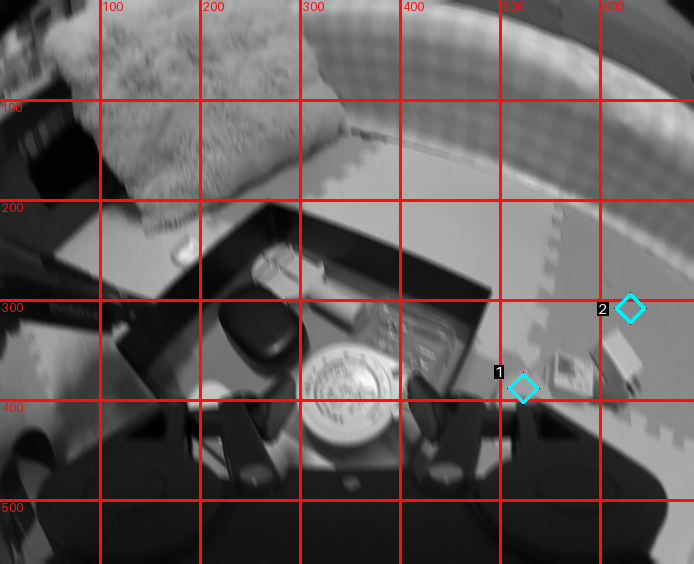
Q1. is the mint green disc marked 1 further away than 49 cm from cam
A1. No

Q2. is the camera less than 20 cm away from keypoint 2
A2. No

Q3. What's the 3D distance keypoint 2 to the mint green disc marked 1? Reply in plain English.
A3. Around 20.0 cm, point to point.

